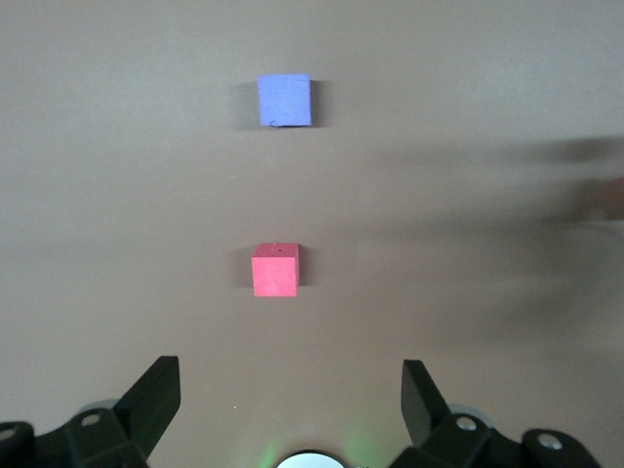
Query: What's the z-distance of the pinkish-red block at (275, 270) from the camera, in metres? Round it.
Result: It's roughly 0.52 m from the lens.
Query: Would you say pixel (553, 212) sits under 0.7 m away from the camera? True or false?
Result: true
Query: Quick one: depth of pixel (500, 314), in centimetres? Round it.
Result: Looks like 60 cm.
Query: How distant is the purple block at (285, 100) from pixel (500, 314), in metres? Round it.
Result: I get 0.46 m.
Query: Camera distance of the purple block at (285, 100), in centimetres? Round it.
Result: The depth is 46 cm.
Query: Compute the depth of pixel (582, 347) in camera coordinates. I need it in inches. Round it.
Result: Roughly 24 in.
